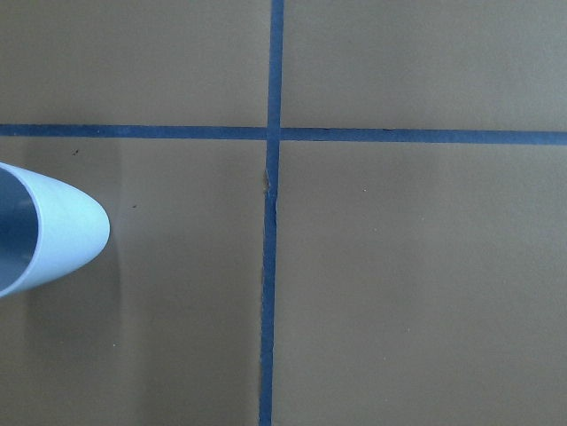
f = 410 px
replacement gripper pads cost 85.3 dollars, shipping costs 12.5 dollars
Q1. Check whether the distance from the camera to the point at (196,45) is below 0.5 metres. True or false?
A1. True

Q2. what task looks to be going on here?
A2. possibly picking up or placing a cup

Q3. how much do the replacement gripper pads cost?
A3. the replacement gripper pads cost 85.3 dollars.

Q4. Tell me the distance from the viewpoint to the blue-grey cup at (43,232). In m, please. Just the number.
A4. 0.225

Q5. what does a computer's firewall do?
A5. it filters network traffic and blocks connections that aren't allowed.

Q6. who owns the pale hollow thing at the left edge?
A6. i can't tell who owns it from a photo.

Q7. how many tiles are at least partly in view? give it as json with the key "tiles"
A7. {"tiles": 4}

